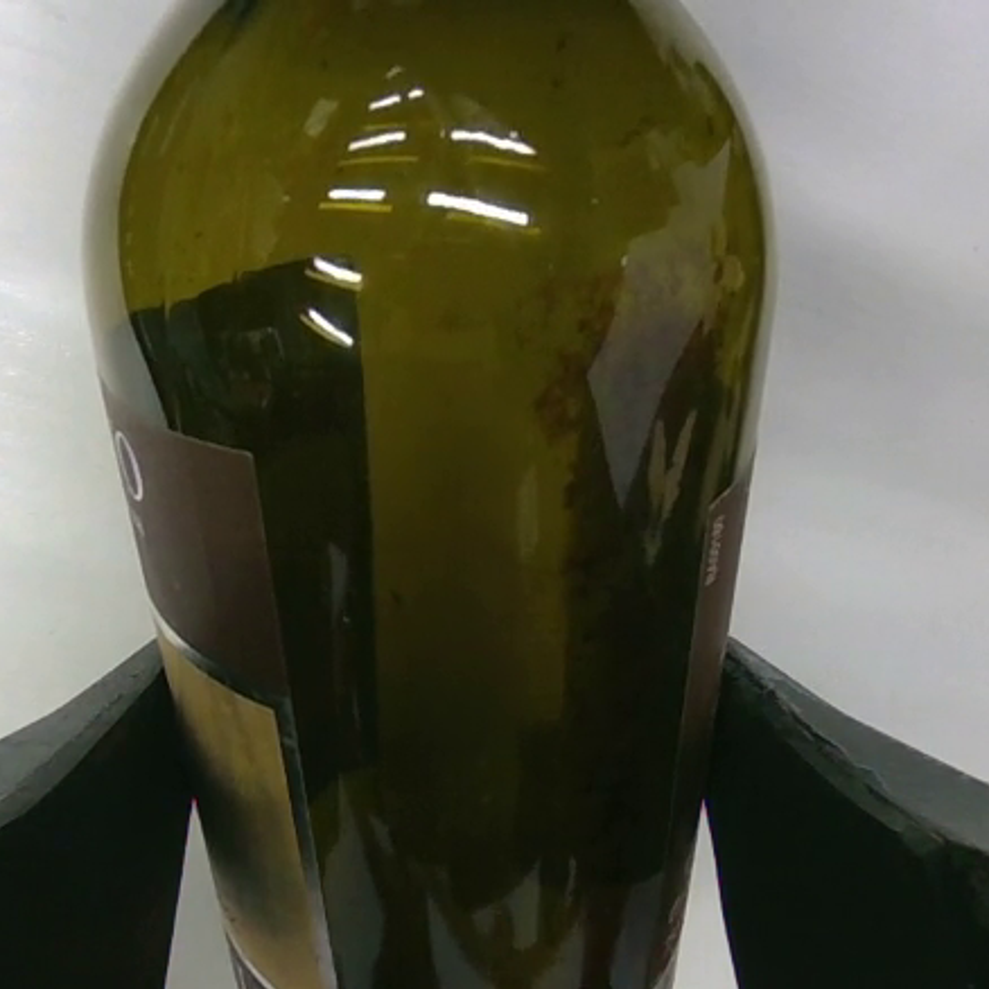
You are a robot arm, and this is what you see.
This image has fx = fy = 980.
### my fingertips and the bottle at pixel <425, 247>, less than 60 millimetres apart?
No.

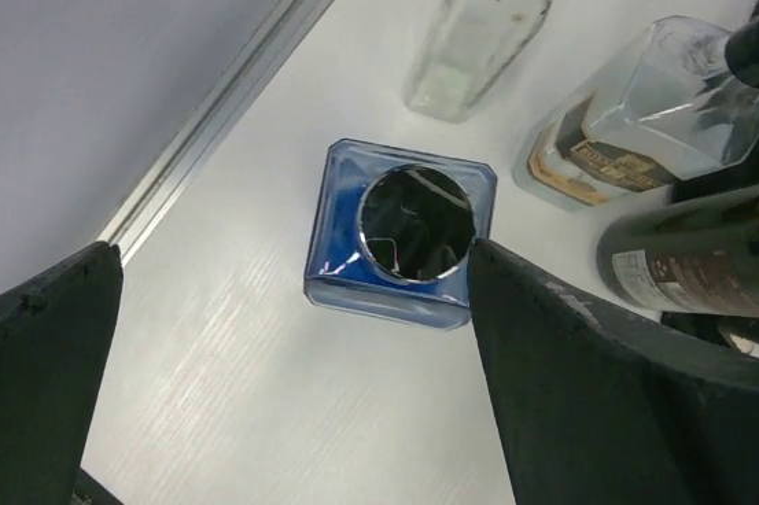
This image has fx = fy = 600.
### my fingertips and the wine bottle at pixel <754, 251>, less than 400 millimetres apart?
Yes.

